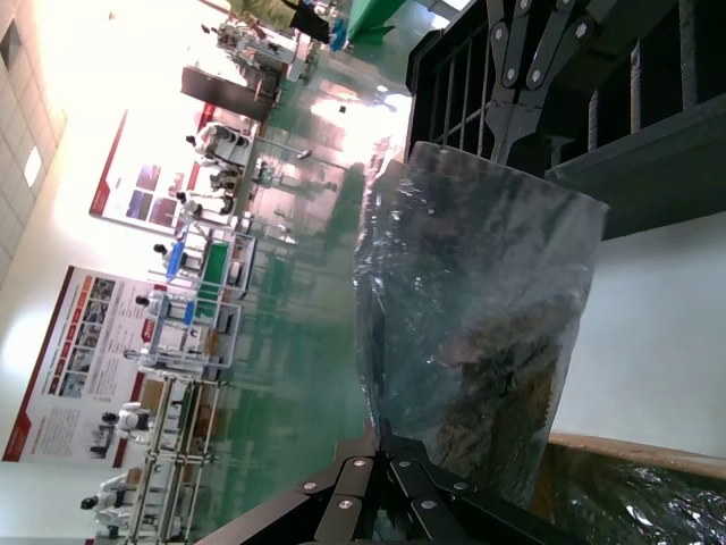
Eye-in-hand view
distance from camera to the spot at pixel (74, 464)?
5.83 m
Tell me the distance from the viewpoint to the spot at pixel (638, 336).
0.43 m
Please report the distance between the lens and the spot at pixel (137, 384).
6.27 m
